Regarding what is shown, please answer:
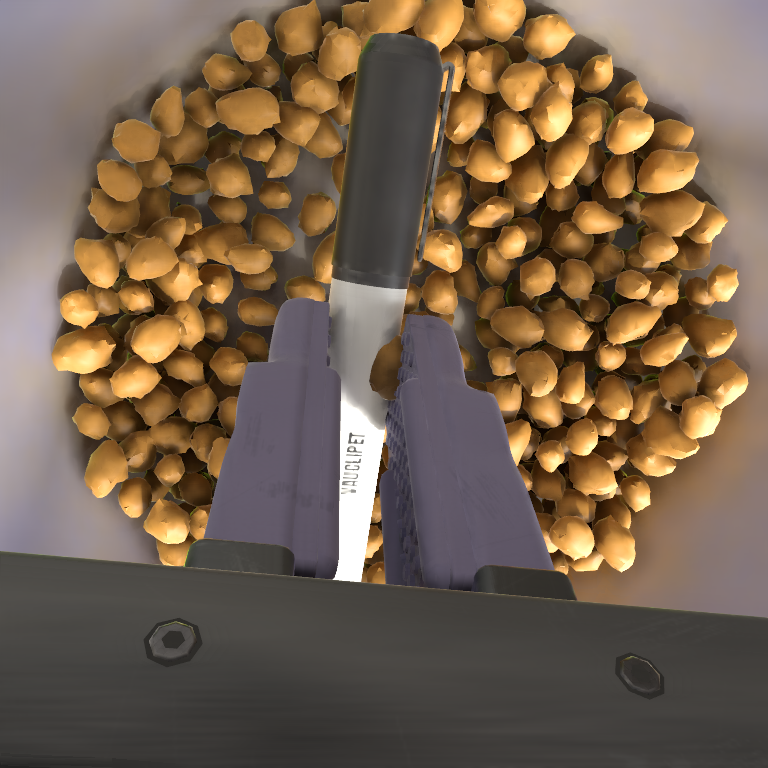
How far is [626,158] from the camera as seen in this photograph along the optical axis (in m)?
0.175

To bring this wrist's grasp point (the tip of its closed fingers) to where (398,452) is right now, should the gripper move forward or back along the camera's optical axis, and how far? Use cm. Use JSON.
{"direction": "back", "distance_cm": 1.9}

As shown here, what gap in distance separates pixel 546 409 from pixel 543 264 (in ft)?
0.135

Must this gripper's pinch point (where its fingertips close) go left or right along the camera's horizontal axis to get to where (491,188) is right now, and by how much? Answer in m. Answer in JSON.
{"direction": "right", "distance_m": 0.036}

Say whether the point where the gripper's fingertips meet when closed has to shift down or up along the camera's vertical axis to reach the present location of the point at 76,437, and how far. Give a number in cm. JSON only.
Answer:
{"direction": "down", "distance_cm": 1.9}

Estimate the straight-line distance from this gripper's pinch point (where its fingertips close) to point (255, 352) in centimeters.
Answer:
5.1

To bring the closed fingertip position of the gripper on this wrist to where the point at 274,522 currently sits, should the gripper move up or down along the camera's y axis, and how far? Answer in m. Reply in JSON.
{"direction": "down", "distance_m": 0.023}

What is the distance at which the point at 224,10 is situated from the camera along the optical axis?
0.152 meters

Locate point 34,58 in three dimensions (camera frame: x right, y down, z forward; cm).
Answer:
(-6.4, -6.0, 12.4)

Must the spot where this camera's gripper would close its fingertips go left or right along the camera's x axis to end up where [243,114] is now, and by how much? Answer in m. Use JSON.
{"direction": "left", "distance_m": 0.028}

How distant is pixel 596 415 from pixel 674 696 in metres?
0.141

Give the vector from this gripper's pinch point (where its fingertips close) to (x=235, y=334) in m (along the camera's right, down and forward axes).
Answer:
(-0.039, -0.010, 0.048)

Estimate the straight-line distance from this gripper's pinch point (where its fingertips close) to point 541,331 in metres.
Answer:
0.061

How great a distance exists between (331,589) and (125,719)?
0.021 metres

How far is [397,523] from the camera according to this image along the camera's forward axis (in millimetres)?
123

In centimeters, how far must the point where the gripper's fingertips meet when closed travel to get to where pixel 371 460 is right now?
2.3

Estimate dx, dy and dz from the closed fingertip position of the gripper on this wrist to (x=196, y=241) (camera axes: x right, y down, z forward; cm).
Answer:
(-4.6, -3.4, 3.3)

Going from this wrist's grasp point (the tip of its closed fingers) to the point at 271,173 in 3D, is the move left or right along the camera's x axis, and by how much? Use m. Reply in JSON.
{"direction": "left", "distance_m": 0.025}

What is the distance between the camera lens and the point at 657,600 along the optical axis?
18.6cm

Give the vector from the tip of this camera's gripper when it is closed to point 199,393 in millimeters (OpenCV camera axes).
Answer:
(-45, 8, 30)
